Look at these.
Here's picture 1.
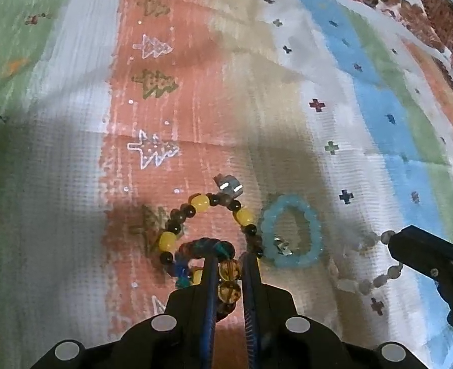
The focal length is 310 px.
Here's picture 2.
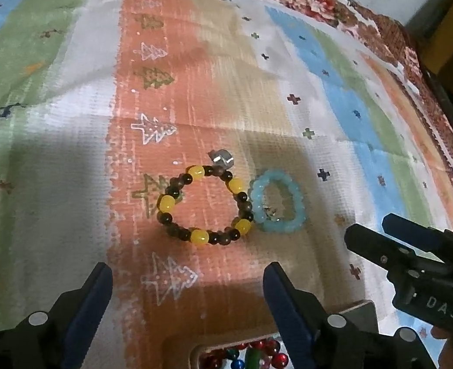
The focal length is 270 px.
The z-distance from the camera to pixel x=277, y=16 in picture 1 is 42.9 cm.
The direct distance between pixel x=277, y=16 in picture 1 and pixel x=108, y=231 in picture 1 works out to 40.1 cm.
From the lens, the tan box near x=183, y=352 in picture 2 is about 11.5 cm away.
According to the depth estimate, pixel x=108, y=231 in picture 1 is 20.8 cm from the camera.
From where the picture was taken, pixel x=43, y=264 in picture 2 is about 14.6 cm away.
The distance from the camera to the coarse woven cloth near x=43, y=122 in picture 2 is 19.2 cm.
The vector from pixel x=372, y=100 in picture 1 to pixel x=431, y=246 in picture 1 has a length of 30.7 cm.
